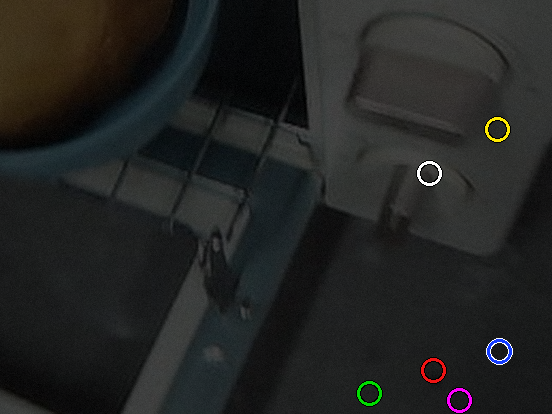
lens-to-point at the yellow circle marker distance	0.267 m
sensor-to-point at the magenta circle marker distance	0.369 m
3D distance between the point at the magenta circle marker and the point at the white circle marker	0.107 m
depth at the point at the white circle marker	0.304 m
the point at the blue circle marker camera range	0.375 m
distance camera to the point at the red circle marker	0.374 m
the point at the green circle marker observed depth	0.373 m
